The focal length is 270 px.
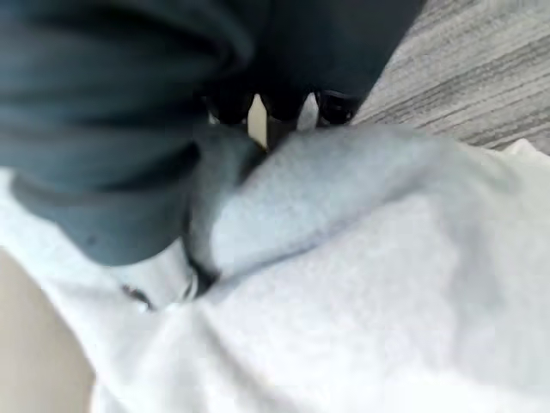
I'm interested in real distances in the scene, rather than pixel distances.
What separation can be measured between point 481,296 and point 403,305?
0.02 m

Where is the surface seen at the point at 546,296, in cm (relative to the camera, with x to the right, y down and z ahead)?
(8.1, 2.2, 7.6)

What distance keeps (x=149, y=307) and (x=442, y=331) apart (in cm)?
8.7

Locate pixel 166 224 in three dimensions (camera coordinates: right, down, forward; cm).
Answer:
(-2.6, 0.1, 7.2)

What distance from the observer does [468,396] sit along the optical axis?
2.82 inches

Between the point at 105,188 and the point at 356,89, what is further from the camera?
the point at 356,89

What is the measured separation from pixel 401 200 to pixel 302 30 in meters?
0.06

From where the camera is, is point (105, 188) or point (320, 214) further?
point (320, 214)

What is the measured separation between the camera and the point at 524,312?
7.5 cm

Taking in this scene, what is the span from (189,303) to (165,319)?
0.037 ft

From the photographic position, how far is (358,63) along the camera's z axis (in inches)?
3.11

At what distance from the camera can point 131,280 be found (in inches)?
3.18

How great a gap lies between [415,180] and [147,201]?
7.9cm

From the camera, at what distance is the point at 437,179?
0.09 metres

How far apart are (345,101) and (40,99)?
0.09m

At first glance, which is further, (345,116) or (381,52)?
(345,116)

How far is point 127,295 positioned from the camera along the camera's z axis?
8.8 cm

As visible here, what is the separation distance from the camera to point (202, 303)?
3.59 inches

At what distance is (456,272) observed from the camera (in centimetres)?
8.0

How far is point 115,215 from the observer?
65 mm

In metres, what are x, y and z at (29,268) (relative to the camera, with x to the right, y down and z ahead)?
(-0.075, 0.016, 0.088)
